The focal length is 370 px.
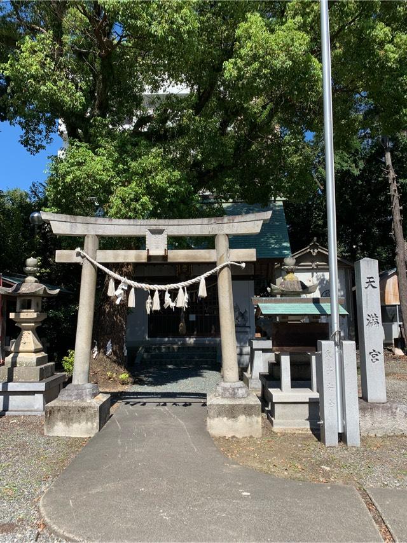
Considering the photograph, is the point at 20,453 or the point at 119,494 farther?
the point at 20,453

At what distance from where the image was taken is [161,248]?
22.1 feet

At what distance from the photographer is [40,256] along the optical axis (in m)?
15.0

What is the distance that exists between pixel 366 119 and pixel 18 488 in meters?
14.3

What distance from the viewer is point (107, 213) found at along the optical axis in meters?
9.39

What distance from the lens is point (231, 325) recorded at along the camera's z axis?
21.7ft

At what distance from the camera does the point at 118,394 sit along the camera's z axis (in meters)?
9.38

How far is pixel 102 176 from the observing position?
8977mm

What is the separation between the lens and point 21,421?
717cm

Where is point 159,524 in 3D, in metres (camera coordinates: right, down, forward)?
(-0.41, 2.34, 3.45)

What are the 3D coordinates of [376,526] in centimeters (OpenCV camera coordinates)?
(160, 236, 345)

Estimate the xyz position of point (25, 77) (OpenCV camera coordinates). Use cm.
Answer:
(-428, -468, 898)

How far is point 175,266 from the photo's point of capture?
51.4ft

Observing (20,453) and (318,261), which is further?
(318,261)

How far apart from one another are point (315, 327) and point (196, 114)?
8229 millimetres

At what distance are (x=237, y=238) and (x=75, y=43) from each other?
9627mm

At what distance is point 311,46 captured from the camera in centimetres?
970

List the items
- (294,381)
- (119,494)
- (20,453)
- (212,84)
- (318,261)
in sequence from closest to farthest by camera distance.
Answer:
(119,494) < (20,453) < (294,381) < (212,84) < (318,261)

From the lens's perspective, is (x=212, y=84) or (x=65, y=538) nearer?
(x=65, y=538)

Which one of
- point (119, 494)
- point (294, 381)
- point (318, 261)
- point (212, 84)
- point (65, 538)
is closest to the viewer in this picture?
point (65, 538)

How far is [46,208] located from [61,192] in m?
0.90

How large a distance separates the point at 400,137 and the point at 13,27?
57.1ft

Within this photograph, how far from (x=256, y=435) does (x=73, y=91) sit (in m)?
8.94
